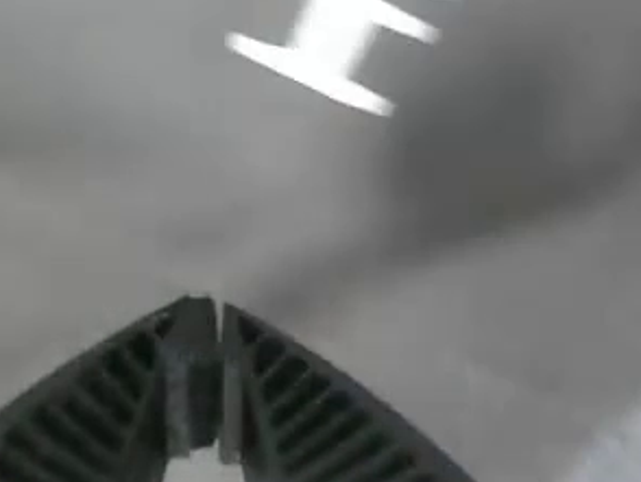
What's nearer the camera in this picture, the spot at pixel (20, 365) or the spot at pixel (88, 430)? Reply in plain English. Answer: Going with the spot at pixel (88, 430).
Which sits closer to the camera, the spot at pixel (297, 369) or the spot at pixel (559, 347), in this frame? Reply in plain English. Answer: Should be the spot at pixel (297, 369).
Does the spot at pixel (131, 380) appear deeper in the image than the spot at pixel (5, 88)? Answer: no
Give the 3D distance separating the spot at pixel (559, 347) and the spot at pixel (131, 380). Give it in inches. Reply in plain English. Answer: Approximately 4.1 inches.
